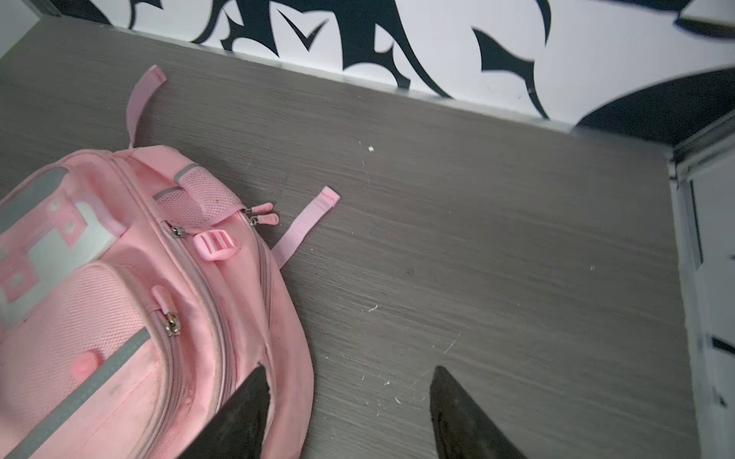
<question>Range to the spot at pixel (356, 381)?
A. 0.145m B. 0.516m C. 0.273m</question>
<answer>C.</answer>
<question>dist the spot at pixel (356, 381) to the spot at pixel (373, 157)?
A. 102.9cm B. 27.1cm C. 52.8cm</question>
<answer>B.</answer>
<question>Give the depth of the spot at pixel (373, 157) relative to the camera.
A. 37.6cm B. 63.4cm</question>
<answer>A.</answer>
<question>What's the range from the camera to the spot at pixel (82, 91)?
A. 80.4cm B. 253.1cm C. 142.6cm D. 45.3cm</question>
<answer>D.</answer>
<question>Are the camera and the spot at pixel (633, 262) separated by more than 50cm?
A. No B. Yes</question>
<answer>A.</answer>
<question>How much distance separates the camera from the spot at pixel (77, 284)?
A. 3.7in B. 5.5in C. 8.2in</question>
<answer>C.</answer>
